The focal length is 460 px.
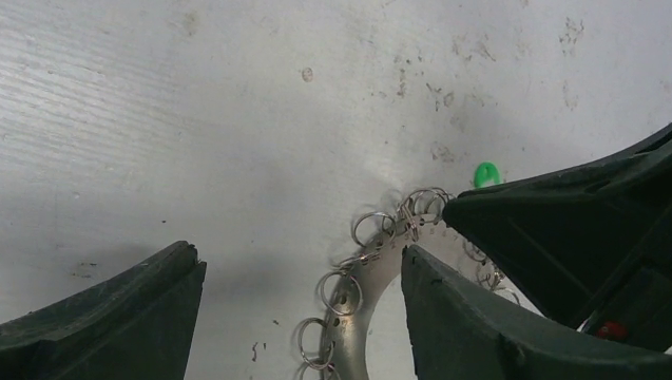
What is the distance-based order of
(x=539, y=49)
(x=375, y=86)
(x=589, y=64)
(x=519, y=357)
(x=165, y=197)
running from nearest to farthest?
(x=519, y=357), (x=165, y=197), (x=375, y=86), (x=539, y=49), (x=589, y=64)

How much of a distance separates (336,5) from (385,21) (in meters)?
0.033

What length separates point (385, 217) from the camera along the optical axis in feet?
0.816

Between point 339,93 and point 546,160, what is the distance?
19.3 cm

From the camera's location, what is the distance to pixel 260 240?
0.204 metres

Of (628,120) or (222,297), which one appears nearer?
(222,297)

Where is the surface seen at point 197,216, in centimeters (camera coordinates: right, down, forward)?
(-5.8, 1.1, 18.7)

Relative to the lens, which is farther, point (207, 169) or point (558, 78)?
point (558, 78)

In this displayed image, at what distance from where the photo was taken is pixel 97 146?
6.44 inches

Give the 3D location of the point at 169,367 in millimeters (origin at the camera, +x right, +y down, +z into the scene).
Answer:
(-43, 46, 114)

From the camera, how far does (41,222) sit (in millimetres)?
154

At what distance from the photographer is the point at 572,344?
0.230 ft

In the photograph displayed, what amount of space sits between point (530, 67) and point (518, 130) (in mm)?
46

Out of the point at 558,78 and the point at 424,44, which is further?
the point at 558,78

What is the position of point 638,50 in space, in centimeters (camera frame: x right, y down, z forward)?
(27.3, -12.6, 42.5)

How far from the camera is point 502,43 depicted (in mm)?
305

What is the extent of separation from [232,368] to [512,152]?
228 mm

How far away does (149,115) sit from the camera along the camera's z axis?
6.86 inches

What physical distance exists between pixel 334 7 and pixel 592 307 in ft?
0.568

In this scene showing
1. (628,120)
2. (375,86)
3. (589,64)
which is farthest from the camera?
(628,120)

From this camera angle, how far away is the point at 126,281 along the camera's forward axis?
0.337ft

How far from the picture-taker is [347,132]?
0.232m

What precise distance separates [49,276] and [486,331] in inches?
5.87
